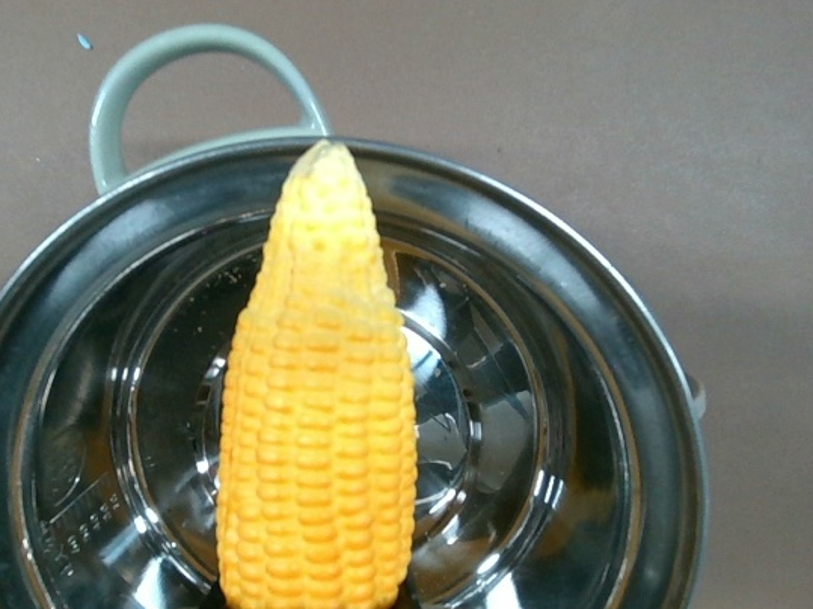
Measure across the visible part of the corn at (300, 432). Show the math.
Real size ≈ 4.2 cm
Edge pixels: (220, 432), (415, 432)
Apparent size = 415 - 220 = 195 px
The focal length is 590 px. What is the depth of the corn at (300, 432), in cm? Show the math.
Depth = focal length · real size / apparent size = 590 · 4.2 / 195 = 12.7 cm
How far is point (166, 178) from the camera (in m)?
0.16
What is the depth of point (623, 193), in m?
0.28
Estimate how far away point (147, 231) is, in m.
0.16
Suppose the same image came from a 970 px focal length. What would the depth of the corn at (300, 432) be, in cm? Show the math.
Depth = focal length · real size / apparent size = 970 · 4.2 / 195 = 20.9 cm
